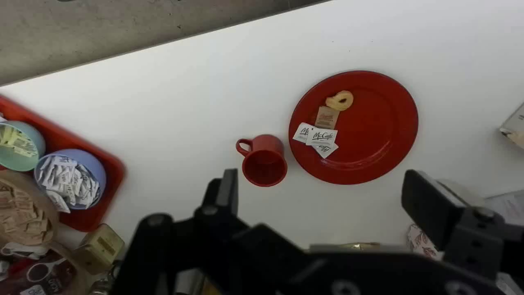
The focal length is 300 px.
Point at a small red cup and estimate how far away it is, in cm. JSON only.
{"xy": [264, 165], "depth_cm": 68.6}
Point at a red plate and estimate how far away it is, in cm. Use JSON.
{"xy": [377, 125], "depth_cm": 62.4}
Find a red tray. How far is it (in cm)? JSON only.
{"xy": [82, 219], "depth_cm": 81.4}
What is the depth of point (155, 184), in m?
0.746
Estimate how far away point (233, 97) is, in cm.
62.3
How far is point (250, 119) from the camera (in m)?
0.644
